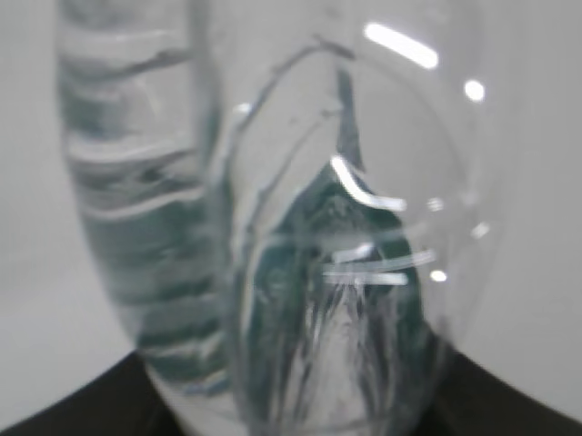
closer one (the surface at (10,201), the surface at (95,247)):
surface at (10,201)
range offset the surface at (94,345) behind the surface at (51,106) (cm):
5
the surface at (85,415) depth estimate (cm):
6
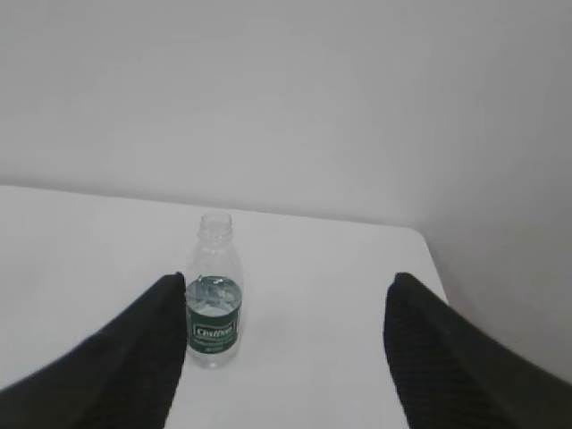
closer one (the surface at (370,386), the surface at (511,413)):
surface at (511,413)
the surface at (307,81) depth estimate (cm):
63
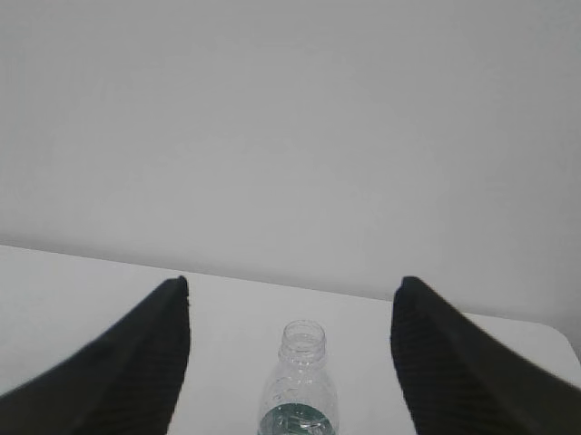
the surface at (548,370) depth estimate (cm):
51
